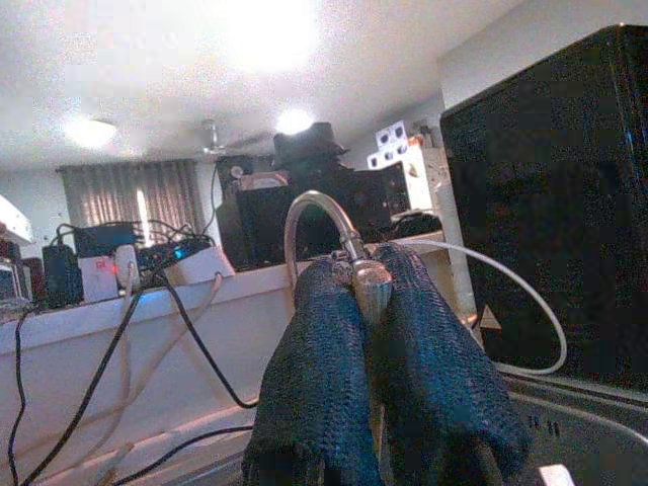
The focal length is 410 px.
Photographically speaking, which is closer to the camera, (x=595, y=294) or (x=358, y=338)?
(x=358, y=338)

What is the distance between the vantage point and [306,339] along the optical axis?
0.217 ft

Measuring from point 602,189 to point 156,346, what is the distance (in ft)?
1.965

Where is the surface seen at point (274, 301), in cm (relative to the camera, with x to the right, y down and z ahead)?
(-8.5, 8.8, 63.4)

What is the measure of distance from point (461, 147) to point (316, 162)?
293 mm

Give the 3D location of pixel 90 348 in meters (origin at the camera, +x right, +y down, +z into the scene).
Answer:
(-0.296, 0.128, 0.497)

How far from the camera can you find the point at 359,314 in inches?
2.99

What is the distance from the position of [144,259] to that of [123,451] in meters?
0.250

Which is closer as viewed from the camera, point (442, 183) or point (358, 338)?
point (358, 338)

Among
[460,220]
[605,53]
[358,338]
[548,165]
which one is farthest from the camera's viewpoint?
[460,220]

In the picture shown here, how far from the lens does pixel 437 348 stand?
0.064m

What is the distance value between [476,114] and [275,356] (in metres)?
0.640

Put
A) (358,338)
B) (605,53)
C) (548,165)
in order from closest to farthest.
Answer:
(358,338), (605,53), (548,165)

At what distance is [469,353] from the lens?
0.063 m

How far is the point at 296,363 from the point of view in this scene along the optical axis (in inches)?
2.48

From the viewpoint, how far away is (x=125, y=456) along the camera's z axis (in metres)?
0.514

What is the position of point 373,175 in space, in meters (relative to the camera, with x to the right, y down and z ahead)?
(0.089, -0.142, 0.826)

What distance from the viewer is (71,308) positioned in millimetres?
495

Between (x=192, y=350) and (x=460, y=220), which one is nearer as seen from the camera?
(x=192, y=350)

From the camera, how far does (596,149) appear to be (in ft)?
1.600

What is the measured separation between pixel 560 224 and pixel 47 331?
664 mm

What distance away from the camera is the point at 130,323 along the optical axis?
519 mm

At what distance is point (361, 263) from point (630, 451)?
0.537 m
